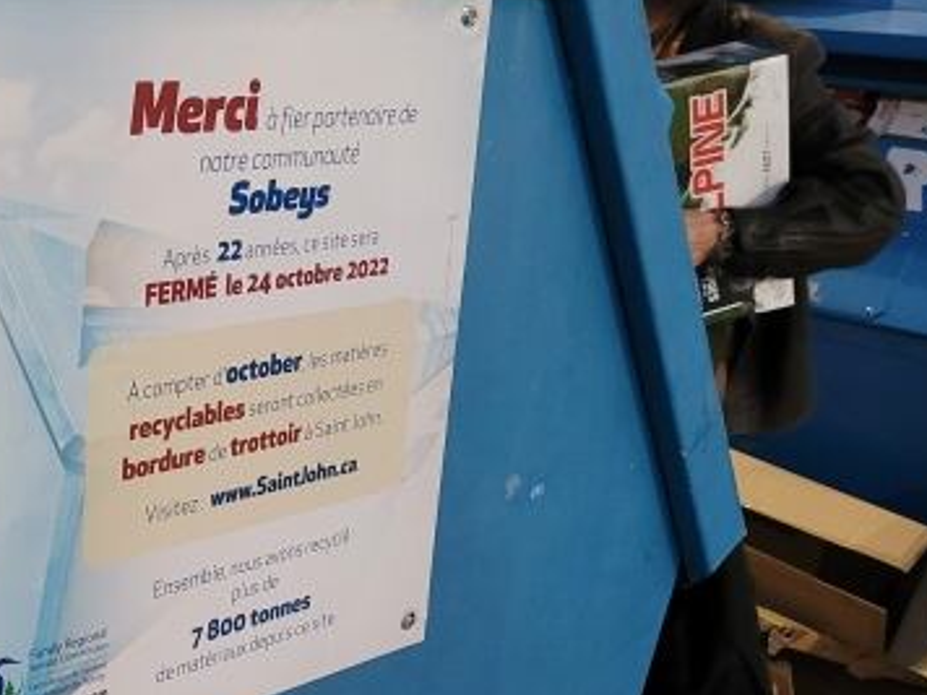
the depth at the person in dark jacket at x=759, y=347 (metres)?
Around 3.335 m.
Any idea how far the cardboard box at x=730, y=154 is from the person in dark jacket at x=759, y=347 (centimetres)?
Roughly 59.9 cm in a straight line.
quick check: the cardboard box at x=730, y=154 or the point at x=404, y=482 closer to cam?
Looks like the point at x=404, y=482.
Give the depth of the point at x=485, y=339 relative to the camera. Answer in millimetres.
2016 mm from the camera.
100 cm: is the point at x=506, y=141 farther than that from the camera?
yep
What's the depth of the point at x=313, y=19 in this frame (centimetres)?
Somewhere near 181.2 cm.
